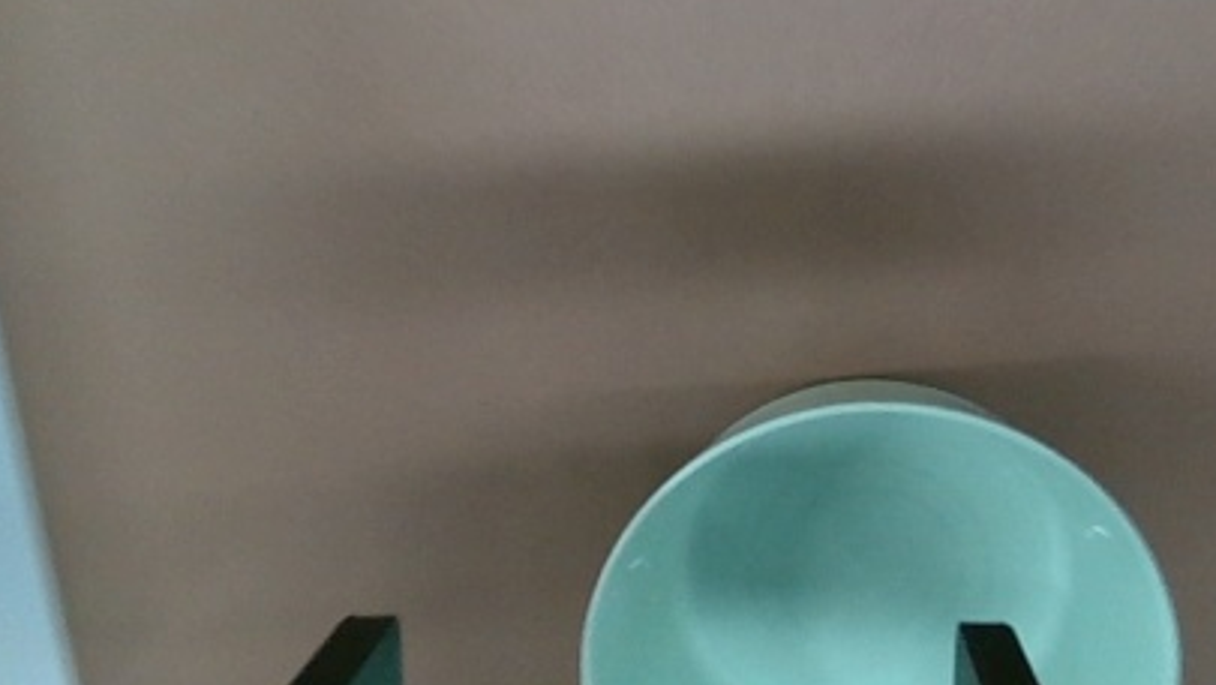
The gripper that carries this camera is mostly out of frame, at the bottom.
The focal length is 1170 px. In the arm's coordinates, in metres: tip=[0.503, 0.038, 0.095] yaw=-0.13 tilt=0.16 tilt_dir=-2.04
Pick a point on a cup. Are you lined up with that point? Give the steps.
Cup: at (782, 605)
Where the gripper would land: (733, 380)
Error right in the picture ≈ 0.010 m
Error up in the picture ≈ -0.055 m
Picture right, in the arm's axes = (cos(yaw), sin(yaw)) = (cos(-0.13), sin(-0.13)) = (0.992, -0.130)
Picture up, in the arm's axes = (-sin(yaw), cos(yaw)) = (0.130, 0.992)
Move = error right × picture right + error up × picture up = 0.010 × (0.992, -0.130) + (-0.055) × (0.130, 0.992) = (0.003, -0.056) m
Target = tip + move = (0.503, 0.038) + (0.003, -0.056) = (0.506, -0.018) m
Distance to move = √(0.003² + (-0.056)²) = 0.056 m
Lined up (within 0.02 m)? 0.056 ≥ 0.02, so no
